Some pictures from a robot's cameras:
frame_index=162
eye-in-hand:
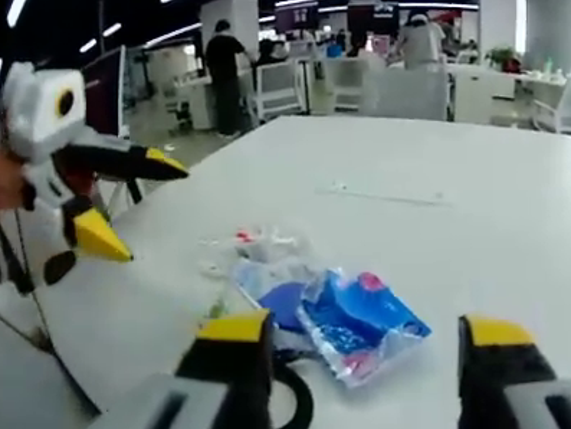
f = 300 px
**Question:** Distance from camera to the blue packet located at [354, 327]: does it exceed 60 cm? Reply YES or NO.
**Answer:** NO

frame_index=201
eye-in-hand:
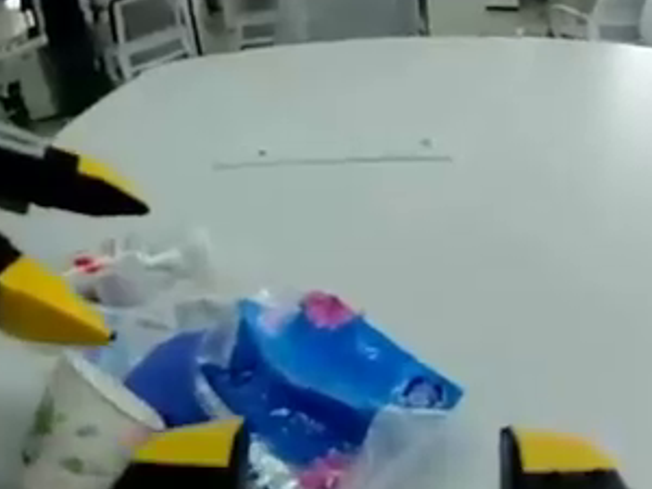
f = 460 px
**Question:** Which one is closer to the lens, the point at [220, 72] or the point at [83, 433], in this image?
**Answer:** the point at [83, 433]

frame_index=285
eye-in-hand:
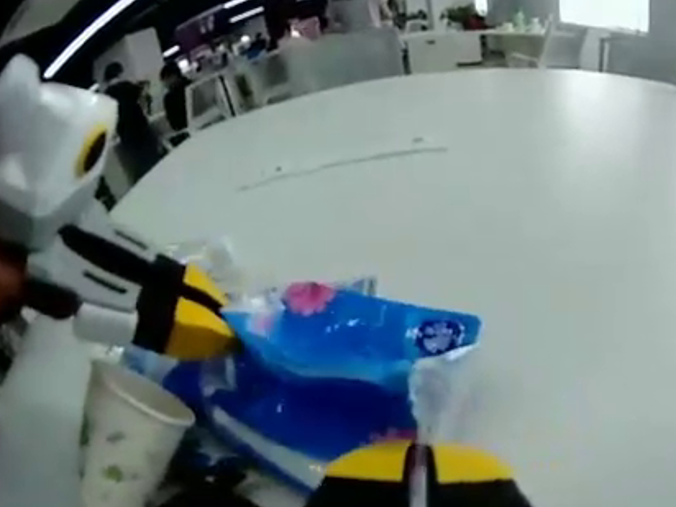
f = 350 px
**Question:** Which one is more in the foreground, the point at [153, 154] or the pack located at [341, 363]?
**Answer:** the pack located at [341, 363]

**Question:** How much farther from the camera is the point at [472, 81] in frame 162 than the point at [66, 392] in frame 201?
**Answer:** 216.6 cm

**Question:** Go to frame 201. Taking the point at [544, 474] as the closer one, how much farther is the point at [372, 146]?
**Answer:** 45.5 cm

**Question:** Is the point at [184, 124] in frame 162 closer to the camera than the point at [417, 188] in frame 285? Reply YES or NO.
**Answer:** NO

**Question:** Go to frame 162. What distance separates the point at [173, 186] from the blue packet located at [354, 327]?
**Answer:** 66.4 cm

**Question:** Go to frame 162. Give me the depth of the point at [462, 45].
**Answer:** 418.1 cm

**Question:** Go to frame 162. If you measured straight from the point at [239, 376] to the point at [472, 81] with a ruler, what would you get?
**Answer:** 324.4 cm

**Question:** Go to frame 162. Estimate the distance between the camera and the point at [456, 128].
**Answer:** 87.2 cm

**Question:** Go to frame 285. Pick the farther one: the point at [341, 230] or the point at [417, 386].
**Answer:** the point at [341, 230]

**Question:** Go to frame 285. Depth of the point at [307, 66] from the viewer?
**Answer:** 120.6 cm

